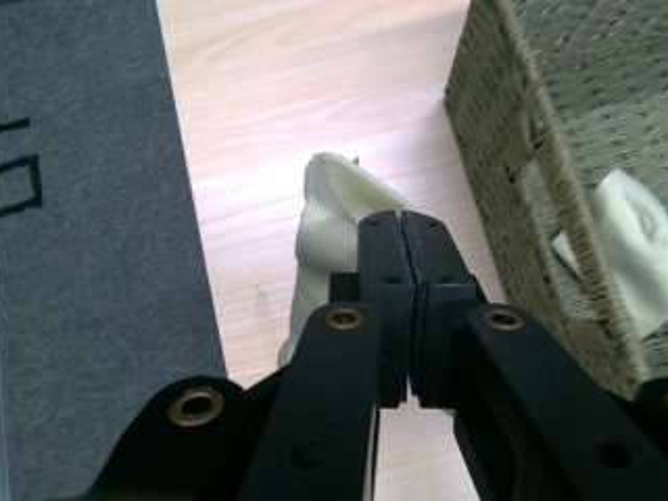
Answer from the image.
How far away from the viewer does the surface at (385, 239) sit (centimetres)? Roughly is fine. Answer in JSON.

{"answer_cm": 11}

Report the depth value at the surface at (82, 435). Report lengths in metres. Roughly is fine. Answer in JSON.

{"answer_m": 0.93}

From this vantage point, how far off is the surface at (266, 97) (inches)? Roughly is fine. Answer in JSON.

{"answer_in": 13}

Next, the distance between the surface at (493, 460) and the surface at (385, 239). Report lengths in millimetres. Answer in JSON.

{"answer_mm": 53}

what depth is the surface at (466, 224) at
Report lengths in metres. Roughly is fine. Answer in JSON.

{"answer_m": 0.30}

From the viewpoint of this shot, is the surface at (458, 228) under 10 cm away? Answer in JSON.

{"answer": false}

